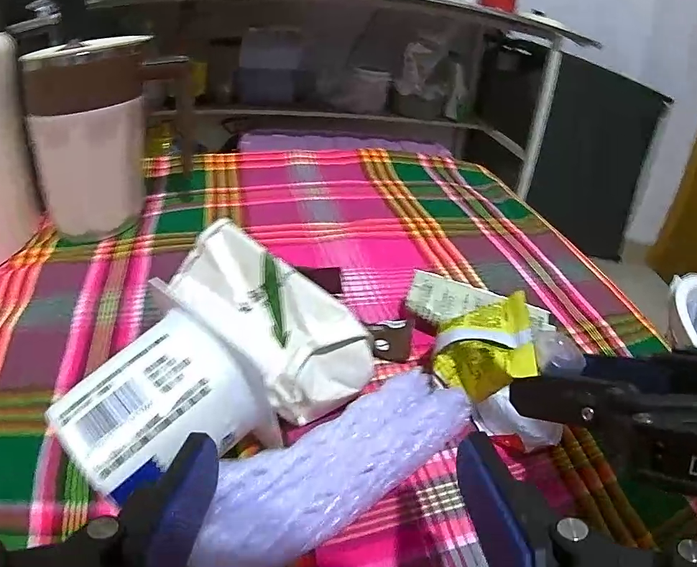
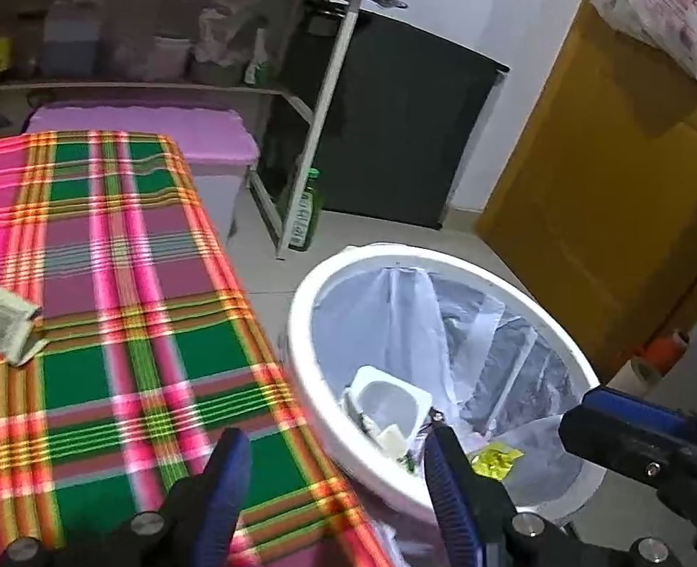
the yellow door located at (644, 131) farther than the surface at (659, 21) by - 223 mm
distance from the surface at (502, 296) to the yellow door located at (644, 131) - 1109 mm
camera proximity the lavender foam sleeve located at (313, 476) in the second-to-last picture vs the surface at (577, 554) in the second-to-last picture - The surface at (577, 554) in the second-to-last picture
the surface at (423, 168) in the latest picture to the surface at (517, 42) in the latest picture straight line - 606 mm
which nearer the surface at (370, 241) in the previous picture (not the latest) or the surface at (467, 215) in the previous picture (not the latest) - The surface at (370, 241) in the previous picture (not the latest)
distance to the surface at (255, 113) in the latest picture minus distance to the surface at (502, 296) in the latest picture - 902 mm
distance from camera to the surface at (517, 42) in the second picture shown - 1337 mm
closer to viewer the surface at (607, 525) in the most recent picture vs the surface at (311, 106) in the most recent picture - The surface at (607, 525) in the most recent picture
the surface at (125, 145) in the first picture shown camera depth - 255 mm
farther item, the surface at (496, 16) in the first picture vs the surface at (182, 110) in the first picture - The surface at (496, 16) in the first picture
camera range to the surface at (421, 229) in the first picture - 327 mm
